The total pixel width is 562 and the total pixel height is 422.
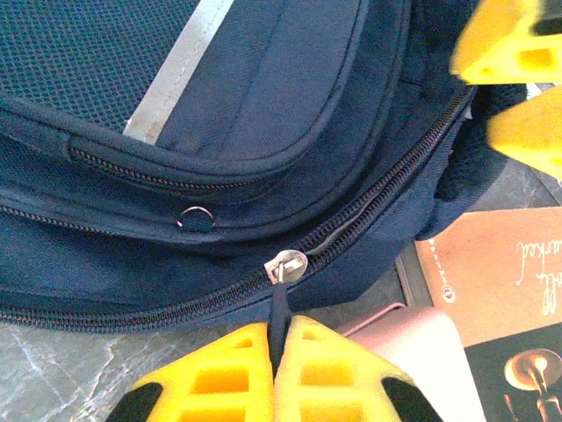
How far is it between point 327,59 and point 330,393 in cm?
11.4

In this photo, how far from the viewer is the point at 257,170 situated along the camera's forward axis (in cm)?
11.0

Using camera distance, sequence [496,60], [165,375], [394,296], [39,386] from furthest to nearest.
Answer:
[394,296], [39,386], [496,60], [165,375]

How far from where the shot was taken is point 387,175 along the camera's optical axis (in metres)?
0.120

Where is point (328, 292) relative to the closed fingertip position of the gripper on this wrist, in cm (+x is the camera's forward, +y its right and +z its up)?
(3.9, 1.9, 0.4)

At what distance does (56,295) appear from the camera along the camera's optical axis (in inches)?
4.81

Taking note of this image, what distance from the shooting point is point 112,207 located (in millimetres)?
108

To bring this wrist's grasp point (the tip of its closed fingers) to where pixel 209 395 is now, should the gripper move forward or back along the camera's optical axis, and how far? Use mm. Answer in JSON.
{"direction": "back", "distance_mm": 34}

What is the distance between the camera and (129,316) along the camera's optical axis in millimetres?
118

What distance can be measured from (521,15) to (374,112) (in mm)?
59

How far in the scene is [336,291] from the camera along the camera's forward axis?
0.134 meters

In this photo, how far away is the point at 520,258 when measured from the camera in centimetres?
18.8

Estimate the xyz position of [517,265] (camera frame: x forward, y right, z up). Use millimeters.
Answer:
(186, 131, -29)

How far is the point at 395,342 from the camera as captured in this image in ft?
0.378

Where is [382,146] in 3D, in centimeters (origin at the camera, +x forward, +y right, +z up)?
(14.3, 4.4, 2.7)

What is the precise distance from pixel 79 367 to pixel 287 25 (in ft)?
0.498

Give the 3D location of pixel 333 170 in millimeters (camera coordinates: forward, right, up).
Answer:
(141, 23, 17)

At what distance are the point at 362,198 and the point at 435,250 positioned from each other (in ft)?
0.249

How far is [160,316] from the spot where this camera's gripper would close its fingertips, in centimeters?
4.9

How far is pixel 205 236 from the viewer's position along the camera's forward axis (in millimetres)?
116

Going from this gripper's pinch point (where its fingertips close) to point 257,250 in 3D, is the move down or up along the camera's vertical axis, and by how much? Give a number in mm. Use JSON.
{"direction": "up", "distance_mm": 21}

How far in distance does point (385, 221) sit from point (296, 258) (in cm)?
4.0

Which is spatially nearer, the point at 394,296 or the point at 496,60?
the point at 496,60

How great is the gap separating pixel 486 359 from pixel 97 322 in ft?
0.558

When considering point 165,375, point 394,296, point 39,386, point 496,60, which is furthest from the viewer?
point 394,296

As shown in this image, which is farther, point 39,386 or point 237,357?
point 39,386

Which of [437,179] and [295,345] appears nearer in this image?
[295,345]
